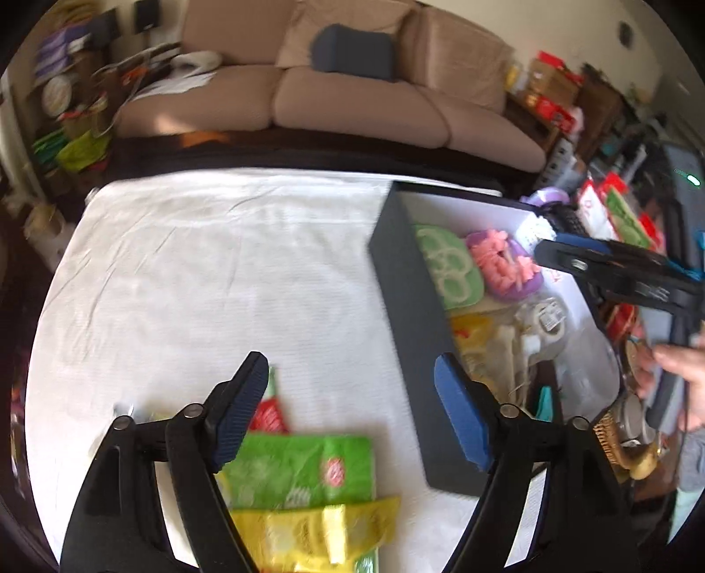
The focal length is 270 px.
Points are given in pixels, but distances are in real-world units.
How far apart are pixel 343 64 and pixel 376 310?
1083 mm

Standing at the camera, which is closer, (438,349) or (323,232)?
(438,349)

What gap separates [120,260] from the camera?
291 millimetres

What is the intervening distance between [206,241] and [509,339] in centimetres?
43.2

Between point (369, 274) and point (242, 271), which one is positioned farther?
point (369, 274)

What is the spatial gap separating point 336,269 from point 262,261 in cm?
10.0

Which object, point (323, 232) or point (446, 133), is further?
point (446, 133)

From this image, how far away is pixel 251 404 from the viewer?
91 mm

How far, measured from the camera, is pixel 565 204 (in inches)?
15.09

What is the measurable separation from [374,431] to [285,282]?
20.6 centimetres

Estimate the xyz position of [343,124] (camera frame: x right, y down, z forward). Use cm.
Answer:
(-2.5, -53.7, 80.0)

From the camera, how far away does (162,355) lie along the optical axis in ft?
0.81

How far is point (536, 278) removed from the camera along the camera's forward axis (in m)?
0.37

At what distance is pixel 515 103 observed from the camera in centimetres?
110.2

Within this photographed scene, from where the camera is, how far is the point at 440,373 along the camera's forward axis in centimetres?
10.6

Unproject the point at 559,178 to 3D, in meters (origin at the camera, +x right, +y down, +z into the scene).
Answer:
(1.611, -0.820, 1.525)

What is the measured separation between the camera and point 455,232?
399mm

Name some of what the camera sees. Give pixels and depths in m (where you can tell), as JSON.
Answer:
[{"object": "box", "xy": [409, 308], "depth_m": 0.274}, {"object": "yellow packet", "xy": [308, 533]}, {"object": "red packet", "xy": [269, 414], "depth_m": 0.243}, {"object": "white striped cloth", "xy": [220, 273], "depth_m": 0.321}, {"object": "green packet", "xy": [299, 467], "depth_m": 0.219}]
